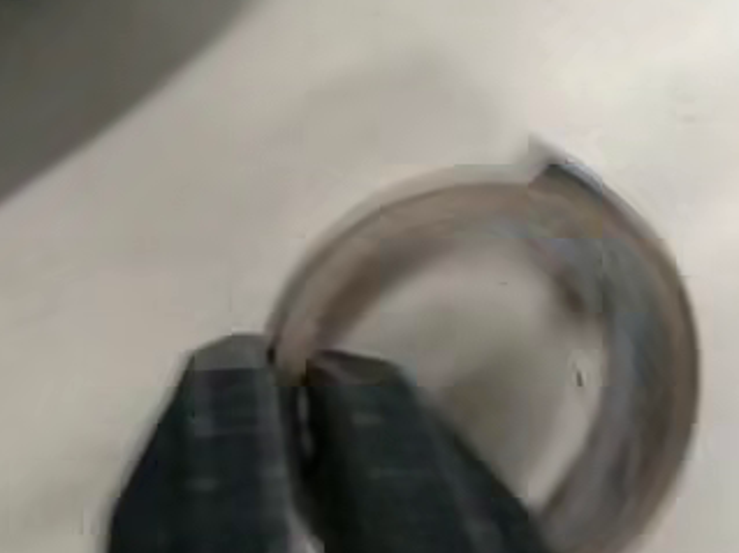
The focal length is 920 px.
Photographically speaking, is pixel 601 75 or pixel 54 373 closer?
pixel 54 373

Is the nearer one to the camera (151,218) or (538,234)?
(151,218)

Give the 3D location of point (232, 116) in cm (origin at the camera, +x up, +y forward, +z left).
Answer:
(2.0, 11.5, 1.7)

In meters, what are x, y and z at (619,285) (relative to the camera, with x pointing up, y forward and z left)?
(-0.001, 0.136, -0.034)

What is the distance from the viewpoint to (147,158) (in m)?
0.11

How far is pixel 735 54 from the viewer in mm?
146

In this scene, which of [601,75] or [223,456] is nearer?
[223,456]

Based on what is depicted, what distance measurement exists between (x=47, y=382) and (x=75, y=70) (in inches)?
1.51

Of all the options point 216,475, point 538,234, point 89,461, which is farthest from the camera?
point 538,234

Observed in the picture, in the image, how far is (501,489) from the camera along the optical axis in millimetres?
82

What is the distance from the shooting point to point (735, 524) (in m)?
0.13

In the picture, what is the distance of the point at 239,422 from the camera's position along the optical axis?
9.3 cm

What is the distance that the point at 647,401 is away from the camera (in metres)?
0.13

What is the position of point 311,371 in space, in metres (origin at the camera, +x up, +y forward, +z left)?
(-0.012, 0.115, 0.007)

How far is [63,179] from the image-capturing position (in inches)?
4.27

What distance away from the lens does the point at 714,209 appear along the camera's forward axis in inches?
5.49

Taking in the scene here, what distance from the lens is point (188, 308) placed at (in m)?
0.11

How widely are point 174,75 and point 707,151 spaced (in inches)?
3.01

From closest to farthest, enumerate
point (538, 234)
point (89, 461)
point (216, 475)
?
1. point (216, 475)
2. point (89, 461)
3. point (538, 234)

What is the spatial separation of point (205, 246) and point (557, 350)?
55mm
